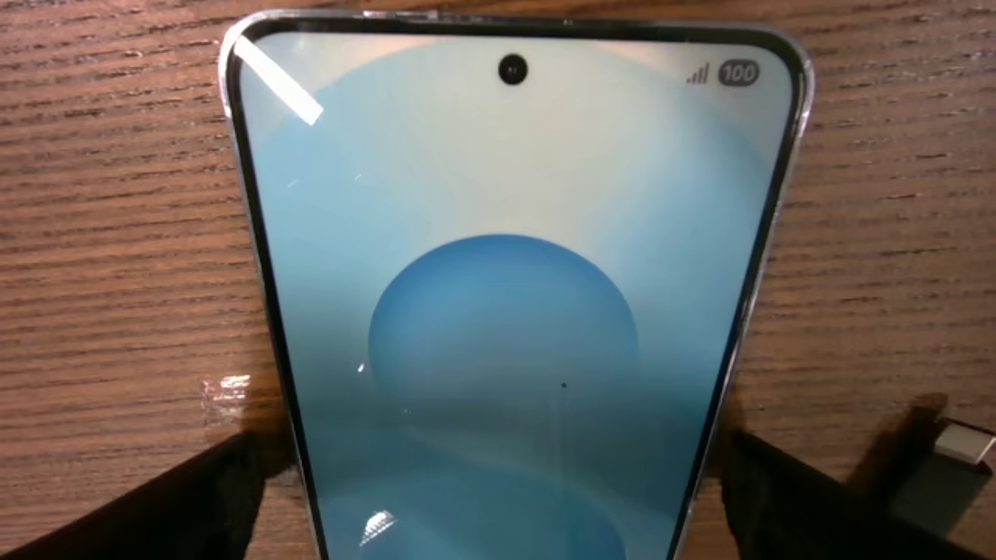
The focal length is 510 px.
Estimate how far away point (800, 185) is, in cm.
7.5
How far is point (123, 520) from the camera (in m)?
0.06
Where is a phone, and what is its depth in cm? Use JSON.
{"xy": [517, 171], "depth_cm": 6.7}
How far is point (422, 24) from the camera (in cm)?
6.1
